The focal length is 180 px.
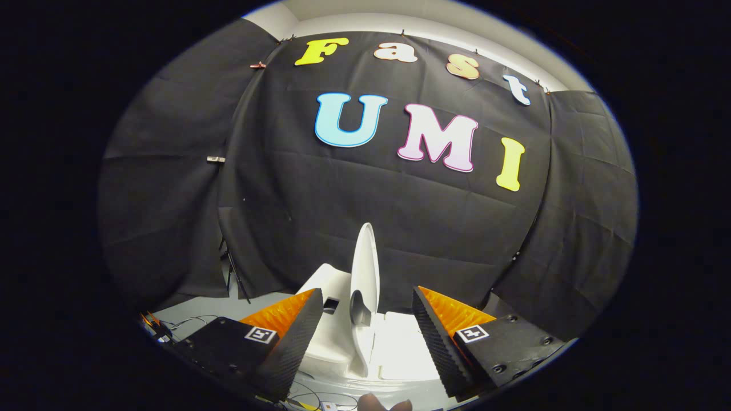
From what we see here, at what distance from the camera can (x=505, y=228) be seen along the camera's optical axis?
820 millimetres

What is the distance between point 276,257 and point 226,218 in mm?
419

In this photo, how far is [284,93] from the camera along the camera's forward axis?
75.4 cm

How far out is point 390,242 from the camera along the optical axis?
0.91 meters

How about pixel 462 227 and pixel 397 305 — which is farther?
pixel 397 305

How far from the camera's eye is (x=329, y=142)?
81.4cm

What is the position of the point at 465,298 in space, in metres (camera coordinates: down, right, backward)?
(0.679, 0.623, -0.955)

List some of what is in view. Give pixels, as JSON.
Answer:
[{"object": "toilet lid", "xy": [365, 268]}, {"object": "white toilet", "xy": [399, 349]}]

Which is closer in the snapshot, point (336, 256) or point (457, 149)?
point (457, 149)

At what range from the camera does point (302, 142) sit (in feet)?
2.69

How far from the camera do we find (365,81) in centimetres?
72.8

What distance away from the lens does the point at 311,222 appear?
0.92 m

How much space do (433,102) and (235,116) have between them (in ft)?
3.65

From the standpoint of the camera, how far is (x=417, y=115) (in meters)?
0.75

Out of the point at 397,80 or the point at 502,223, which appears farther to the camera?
the point at 502,223

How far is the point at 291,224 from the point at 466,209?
3.005ft

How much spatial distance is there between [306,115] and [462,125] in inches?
31.00

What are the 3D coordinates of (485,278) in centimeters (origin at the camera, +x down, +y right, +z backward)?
(50.5, 71.7, -90.5)
